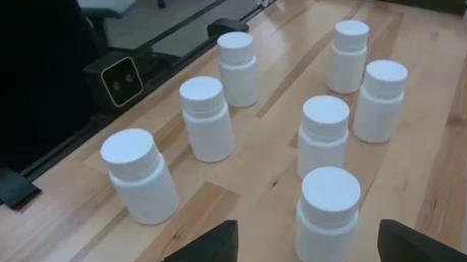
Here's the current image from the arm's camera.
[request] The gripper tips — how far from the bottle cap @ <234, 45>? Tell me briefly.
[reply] The gap between the jaw tips and the bottle cap @ <234, 45> is about 265 millimeters.
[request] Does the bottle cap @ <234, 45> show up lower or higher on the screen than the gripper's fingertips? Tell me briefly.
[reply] The bottle cap @ <234, 45> is higher in the photo.
